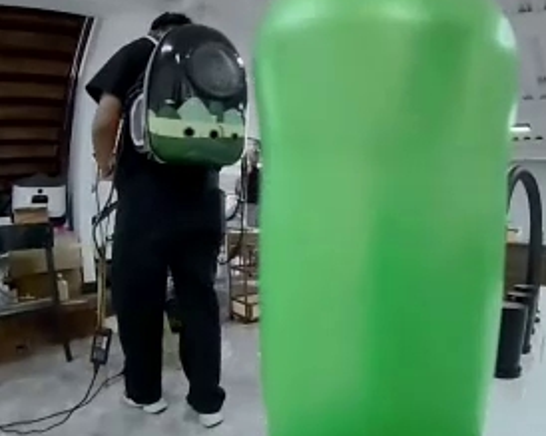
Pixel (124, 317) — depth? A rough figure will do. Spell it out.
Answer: one hundred six centimetres
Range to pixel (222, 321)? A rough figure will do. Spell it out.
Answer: two hundred forty-one centimetres
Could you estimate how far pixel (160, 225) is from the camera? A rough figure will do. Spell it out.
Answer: one hundred two centimetres
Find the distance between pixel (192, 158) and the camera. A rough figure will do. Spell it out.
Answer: ninety-five centimetres
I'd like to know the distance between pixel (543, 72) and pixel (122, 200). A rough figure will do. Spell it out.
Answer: four hundred seven centimetres
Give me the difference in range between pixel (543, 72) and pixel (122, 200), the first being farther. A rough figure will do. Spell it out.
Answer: one hundred forty-nine centimetres
